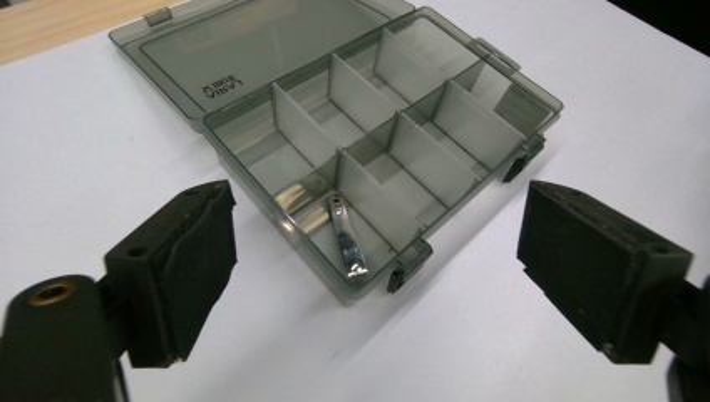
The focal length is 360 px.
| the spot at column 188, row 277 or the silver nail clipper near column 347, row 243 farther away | silver nail clipper near column 347, row 243 |
